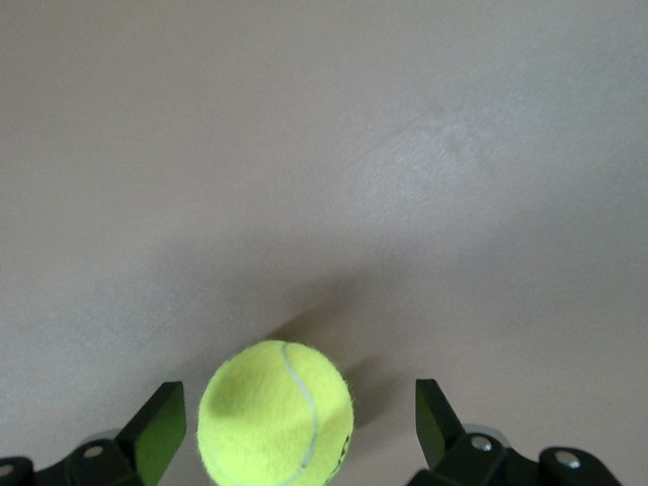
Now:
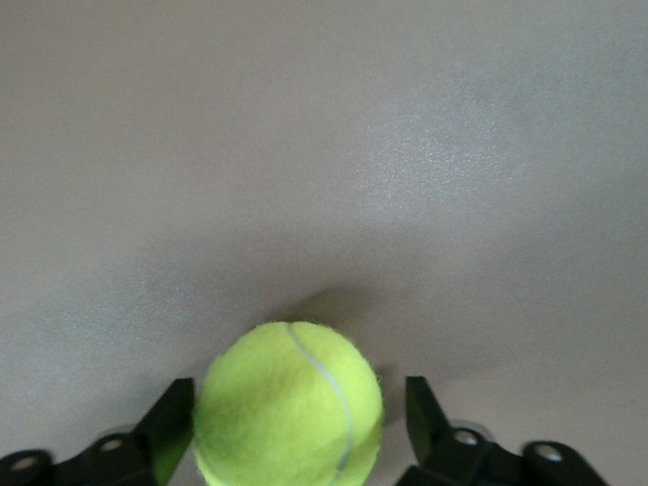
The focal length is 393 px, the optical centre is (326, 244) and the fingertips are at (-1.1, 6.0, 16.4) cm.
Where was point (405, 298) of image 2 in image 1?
[391, 296]
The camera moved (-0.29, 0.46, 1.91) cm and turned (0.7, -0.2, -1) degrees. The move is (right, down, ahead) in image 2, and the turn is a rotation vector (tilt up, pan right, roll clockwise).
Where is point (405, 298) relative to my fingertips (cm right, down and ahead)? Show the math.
In image 1: (391, 296)
Lens distortion: small
With the camera's turn undone = (391, 296) rotated by (-0.7, 0.2, 1) degrees = (392, 302)
Disparity in x = 392 − 405 = -13 px
Pixels from centre = 392 − 326 = 66 px
Depth = (focal length × move right − pixels from centre × move ahead) ÷ disparity = (393 × (-0.29) − 66 × 1.91) ÷ (-13) = (-113.97 − 126.06) ÷ (-13) = -240.03 ÷ (-13) = 18.5 cm
Right of the camera = (x − centre x) × depth ÷ focal length = (405 − 326) × 18.5 ÷ 393 = 3.7 cm
Down from the camera = (y − centre y) × depth ÷ focal length = (298 − 244) × 18.5 ÷ 393 = 2.5 cm
Offset = (right, down, depth) − fingertips = (3.7, 2.5, 18.5) − (-1.1, 6.0, 16.4) = (4.8, -3.5, 2.1) cm
Is that point where the fingertips would close? no
